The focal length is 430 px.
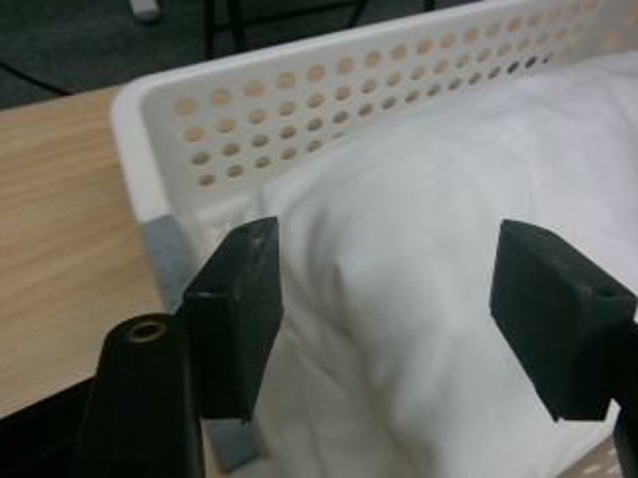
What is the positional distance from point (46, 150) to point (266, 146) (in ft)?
0.439

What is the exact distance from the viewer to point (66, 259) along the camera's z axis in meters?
0.222

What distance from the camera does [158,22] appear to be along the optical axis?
4.110 feet

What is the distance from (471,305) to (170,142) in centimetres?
14.2

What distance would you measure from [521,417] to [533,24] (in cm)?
22.1

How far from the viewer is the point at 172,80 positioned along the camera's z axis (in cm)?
17.3

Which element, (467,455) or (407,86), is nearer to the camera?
(467,455)

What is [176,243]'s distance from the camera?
0.137m

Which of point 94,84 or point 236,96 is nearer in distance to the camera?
point 236,96

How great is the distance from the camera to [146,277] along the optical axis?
219mm

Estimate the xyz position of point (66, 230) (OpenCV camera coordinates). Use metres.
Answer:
(-0.129, -0.005, 0.230)

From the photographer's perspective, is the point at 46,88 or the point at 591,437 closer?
the point at 591,437

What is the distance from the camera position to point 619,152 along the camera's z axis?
164 millimetres

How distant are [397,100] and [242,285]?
19.1 cm

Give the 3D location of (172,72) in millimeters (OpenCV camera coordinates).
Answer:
(-58, -66, 174)

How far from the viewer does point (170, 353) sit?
6.4cm

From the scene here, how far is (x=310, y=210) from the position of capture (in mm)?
159

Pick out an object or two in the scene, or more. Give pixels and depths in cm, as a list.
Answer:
- basket wall (256, 110): 20.0 cm
- cloth (485, 200): 14.8 cm
